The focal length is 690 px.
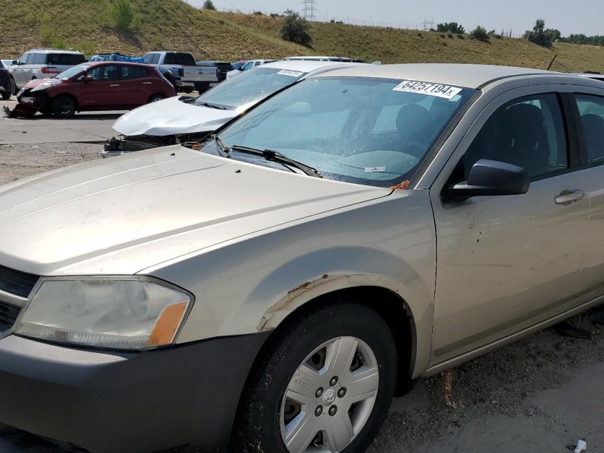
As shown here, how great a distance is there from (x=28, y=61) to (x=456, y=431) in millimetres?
29273

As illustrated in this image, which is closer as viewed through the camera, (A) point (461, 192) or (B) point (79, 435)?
(B) point (79, 435)

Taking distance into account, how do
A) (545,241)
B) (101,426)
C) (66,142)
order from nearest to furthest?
(101,426), (545,241), (66,142)

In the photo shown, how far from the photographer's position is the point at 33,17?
60.8 metres

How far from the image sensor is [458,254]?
122 inches

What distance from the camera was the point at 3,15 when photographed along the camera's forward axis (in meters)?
60.5

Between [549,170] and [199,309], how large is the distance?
218 cm

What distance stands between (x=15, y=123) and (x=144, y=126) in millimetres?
9976

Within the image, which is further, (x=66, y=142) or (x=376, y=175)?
(x=66, y=142)

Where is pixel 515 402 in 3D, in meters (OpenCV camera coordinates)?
(1.14, 0.94, 3.62)

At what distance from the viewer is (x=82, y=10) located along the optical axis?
6583 cm

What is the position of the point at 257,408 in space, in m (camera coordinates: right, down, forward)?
(-0.16, 0.66, 2.49)

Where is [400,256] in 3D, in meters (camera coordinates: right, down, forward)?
(0.41, 0.13, 2.87)

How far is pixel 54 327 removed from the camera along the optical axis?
2320mm

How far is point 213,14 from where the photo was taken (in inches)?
2988

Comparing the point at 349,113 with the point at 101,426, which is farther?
the point at 349,113

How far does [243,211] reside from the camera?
2.74 m

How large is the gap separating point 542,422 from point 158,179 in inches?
88.4

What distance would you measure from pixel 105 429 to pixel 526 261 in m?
2.18

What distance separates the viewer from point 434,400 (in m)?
3.60

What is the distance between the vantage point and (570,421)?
11.3ft

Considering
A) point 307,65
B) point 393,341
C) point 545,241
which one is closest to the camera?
point 393,341

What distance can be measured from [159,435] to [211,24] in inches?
2844
